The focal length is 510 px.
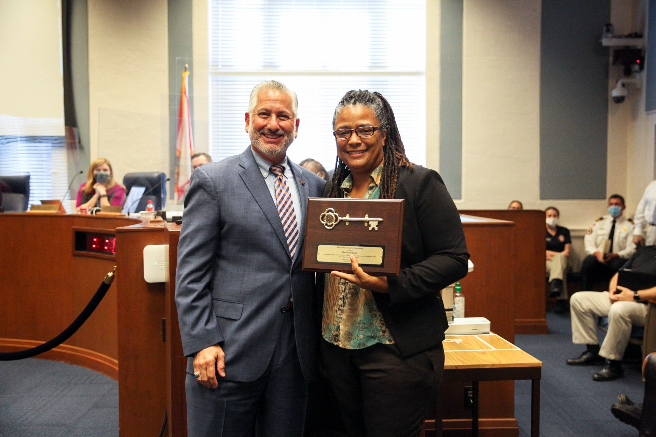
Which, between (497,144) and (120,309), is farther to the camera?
(497,144)

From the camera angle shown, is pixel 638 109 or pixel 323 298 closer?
pixel 323 298

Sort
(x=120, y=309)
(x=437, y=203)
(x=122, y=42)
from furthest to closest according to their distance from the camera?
(x=122, y=42) > (x=120, y=309) > (x=437, y=203)

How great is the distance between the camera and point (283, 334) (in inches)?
59.8

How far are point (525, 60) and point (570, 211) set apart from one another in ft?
7.26

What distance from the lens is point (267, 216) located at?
150 cm

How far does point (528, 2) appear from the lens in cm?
705

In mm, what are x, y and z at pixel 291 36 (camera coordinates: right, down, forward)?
(-517, -2596, 7215)

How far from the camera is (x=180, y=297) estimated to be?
1468 mm

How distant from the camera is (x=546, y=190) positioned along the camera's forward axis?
23.7 ft

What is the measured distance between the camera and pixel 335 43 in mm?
7266

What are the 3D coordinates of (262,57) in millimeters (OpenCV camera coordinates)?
(-933, -2296, 7234)

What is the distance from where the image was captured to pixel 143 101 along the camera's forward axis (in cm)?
703

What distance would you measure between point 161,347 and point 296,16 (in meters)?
5.96

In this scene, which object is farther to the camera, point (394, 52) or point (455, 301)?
point (394, 52)

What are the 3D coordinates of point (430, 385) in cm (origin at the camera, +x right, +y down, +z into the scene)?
(29, 47, 142)

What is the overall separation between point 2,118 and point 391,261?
7432 millimetres

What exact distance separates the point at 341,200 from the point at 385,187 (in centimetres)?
16

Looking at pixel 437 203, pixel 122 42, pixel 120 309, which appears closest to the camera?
pixel 437 203

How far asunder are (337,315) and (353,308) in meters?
0.06

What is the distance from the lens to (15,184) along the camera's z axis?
577 cm

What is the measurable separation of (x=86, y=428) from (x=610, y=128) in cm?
732

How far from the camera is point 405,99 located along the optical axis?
7336 mm
